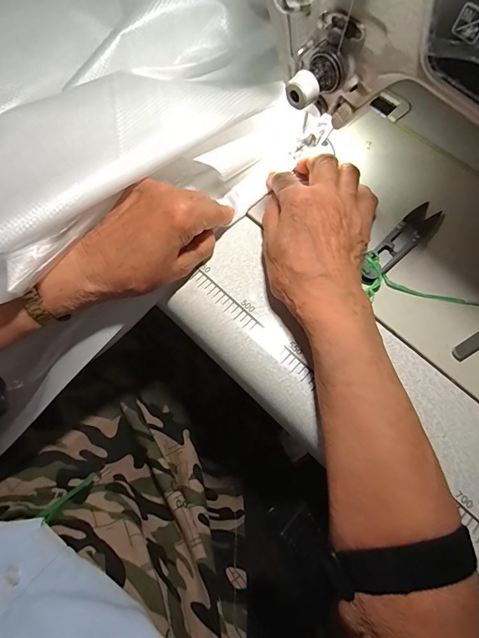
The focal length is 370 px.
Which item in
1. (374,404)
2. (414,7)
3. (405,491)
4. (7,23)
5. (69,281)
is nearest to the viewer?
(414,7)

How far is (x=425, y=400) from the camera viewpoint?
26.8cm

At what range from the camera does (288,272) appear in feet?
0.84

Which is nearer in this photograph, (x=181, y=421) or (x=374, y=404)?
(x=374, y=404)

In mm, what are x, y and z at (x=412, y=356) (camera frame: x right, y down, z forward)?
(132, 29, 279)

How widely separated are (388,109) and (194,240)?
24.8cm

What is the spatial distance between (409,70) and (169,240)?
0.540ft

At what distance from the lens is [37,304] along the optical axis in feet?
0.82

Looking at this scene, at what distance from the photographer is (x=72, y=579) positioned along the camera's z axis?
0.23m

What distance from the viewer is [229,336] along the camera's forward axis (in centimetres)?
28.7

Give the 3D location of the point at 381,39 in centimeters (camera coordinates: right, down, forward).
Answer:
(7.2, -14.2, 18.6)

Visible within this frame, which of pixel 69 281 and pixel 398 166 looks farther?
pixel 398 166

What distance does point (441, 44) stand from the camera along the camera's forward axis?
0.16m

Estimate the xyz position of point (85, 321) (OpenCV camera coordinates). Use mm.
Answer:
(-126, 2, 300)

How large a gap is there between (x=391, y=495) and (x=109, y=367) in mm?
383

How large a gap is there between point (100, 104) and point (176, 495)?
14.43 inches

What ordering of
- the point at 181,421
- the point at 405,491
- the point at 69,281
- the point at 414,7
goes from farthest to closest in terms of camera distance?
the point at 181,421 > the point at 69,281 > the point at 405,491 > the point at 414,7

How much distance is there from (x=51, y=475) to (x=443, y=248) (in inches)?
17.95

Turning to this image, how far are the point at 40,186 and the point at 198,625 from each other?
384 mm

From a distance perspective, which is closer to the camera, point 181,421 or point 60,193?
point 60,193

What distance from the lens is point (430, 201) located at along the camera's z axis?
12.80 inches

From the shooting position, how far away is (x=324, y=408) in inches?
9.42

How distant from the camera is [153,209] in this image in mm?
244
